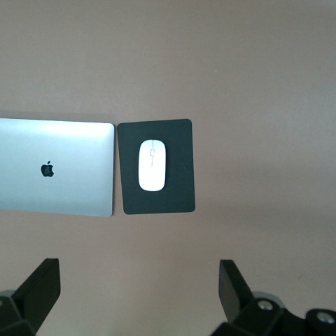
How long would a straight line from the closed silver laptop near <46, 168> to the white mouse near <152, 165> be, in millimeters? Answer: 243 mm
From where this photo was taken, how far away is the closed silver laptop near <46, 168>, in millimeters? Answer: 613 mm
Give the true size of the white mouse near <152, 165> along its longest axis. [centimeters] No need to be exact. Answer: 11 cm
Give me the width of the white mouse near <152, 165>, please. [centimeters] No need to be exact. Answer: 6 cm
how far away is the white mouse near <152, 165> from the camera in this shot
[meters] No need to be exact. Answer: 0.58 m
